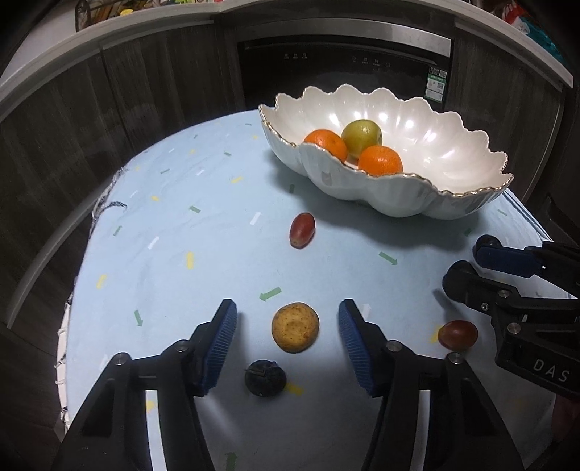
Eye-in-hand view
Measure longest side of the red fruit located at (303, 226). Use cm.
around 2.9 centimetres
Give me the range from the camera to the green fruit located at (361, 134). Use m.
The camera is 0.195 metres from the green fruit located at (361, 134).
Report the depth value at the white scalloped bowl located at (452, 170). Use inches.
The white scalloped bowl located at (452, 170) sits about 8.1 inches away.
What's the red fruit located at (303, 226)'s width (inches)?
The red fruit located at (303, 226): about 0.7 inches.
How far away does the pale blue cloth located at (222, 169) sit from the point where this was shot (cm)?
Roughly 24.4 centimetres from the viewpoint.
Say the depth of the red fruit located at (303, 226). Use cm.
Approximately 16.3 centimetres.
